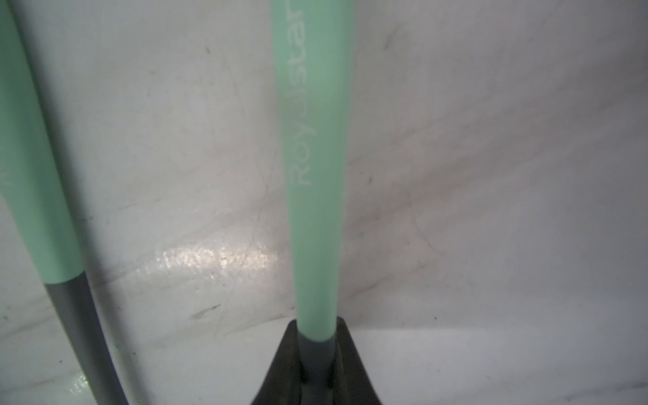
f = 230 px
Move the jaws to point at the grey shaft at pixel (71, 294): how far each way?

left: 9.7 cm; up: 1.7 cm

